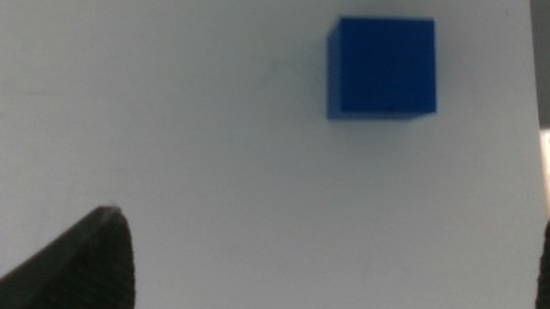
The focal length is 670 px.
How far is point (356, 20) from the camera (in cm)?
33.8
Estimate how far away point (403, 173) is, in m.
0.379
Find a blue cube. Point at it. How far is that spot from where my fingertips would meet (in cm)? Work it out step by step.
Where the fingertips would meet: at (340, 253), depth ≈ 11.9 cm
Blue cube: at (380, 66), depth ≈ 33.3 cm
Ahead = object depth − fingertip depth = 33.3 − 11.9 = 21.4 cm
Right of the fingertips ≈ 3.2 cm
Down from the fingertips ≈ -3.5 cm
Distance = √(ahead² + right² + down²) = √(21.4² + 3.2² + (-3.5)²) = 21.9 cm
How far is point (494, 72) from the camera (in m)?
0.391
